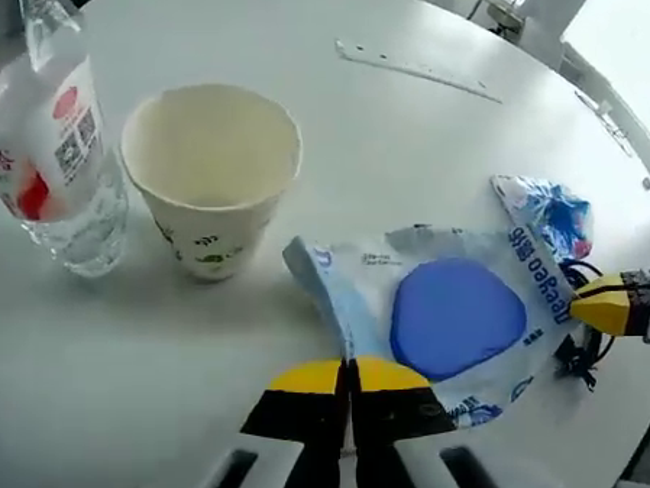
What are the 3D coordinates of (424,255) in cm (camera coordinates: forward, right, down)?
(17.9, 6.1, 0.7)

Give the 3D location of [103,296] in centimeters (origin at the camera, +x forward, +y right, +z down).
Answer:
(13.4, -12.3, 3.0)

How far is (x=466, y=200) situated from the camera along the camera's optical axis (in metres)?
0.25

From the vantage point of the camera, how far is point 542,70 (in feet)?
2.62

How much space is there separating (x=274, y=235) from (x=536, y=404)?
0.22 meters

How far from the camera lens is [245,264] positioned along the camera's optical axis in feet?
0.53

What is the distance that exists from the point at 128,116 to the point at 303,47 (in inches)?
8.75

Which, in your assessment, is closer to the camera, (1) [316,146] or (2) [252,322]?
(2) [252,322]

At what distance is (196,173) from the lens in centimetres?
14.6

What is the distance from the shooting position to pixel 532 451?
0.469 ft

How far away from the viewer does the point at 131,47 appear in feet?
0.79

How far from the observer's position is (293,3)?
0.39m

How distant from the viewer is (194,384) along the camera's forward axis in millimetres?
129

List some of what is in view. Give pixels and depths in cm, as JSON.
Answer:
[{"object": "pouch", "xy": [456, 314], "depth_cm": 16.1}]

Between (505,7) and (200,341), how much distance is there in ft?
11.66

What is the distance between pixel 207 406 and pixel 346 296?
88mm

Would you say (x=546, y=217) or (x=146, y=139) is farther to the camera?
(x=546, y=217)

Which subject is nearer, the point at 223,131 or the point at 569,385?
the point at 223,131
